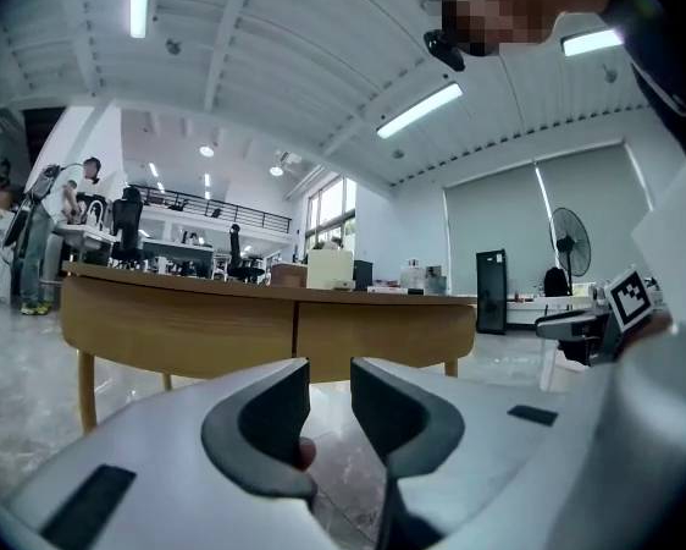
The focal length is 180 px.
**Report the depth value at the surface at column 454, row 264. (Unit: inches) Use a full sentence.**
In camera coordinates, the surface at column 454, row 264 has a depth of 123.4 in.

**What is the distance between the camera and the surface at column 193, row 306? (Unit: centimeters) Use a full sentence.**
In camera coordinates, the surface at column 193, row 306 has a depth of 19.5 cm.

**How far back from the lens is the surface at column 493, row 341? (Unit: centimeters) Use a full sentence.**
Along the camera's viewing axis, the surface at column 493, row 341 is 168.4 cm out.

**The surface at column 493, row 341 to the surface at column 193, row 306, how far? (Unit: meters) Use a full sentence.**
The actual distance between the surface at column 493, row 341 and the surface at column 193, row 306 is close to 2.478 m.

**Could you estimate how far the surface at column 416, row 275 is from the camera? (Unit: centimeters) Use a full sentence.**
From the lens, the surface at column 416, row 275 is about 46.1 cm away.

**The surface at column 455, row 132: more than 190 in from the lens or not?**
no

